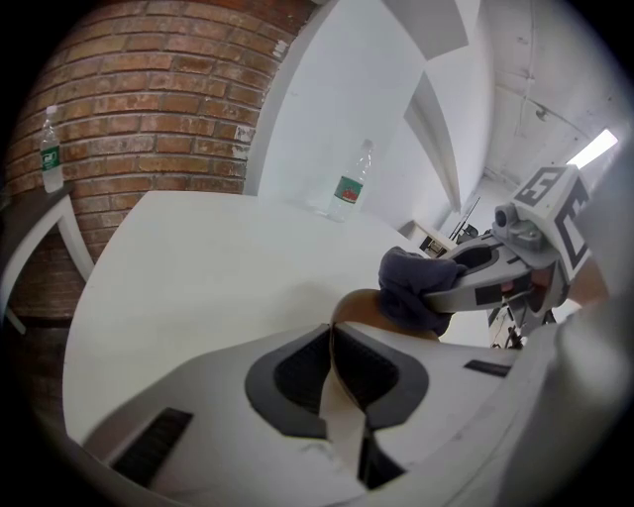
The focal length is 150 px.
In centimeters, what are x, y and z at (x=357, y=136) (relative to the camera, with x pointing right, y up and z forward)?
(10.0, 33.8, 37.6)

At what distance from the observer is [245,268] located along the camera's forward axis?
0.16 metres

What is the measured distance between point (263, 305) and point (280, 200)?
1.037 ft

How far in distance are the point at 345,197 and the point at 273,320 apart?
0.32m

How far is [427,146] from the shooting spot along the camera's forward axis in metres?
0.86

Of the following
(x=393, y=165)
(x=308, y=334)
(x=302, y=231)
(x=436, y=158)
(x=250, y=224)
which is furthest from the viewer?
(x=436, y=158)

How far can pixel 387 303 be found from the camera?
0.471 feet

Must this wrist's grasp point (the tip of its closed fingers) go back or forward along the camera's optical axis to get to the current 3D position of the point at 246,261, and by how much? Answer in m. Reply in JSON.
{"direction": "forward", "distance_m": 0.063}

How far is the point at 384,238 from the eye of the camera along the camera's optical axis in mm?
449

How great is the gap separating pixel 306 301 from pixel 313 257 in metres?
0.09

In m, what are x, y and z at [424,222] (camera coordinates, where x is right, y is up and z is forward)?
(1.403, 0.378, 1.830)

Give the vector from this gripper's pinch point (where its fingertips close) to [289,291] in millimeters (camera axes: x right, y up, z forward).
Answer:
(-47, 5, 55)

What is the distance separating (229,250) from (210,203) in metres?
0.15

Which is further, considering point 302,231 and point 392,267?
point 302,231

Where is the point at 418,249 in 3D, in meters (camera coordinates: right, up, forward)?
(0.360, 0.001, 0.510)

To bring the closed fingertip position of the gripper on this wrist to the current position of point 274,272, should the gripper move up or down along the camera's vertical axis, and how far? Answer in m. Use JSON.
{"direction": "up", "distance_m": 0.024}

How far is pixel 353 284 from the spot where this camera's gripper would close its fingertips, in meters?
0.11

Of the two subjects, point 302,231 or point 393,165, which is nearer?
point 302,231

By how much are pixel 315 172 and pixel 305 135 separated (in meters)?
0.10

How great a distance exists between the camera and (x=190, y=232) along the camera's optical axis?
0.17 meters

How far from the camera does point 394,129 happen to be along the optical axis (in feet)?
1.37

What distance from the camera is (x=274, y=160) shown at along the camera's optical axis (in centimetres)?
31.7

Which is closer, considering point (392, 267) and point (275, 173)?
point (392, 267)

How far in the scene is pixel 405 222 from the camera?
4.847ft

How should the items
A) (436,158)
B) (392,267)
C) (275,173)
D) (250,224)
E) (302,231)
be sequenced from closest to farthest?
(392,267), (250,224), (302,231), (275,173), (436,158)

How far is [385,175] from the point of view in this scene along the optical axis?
85.8cm

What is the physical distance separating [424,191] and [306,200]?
4.709 ft
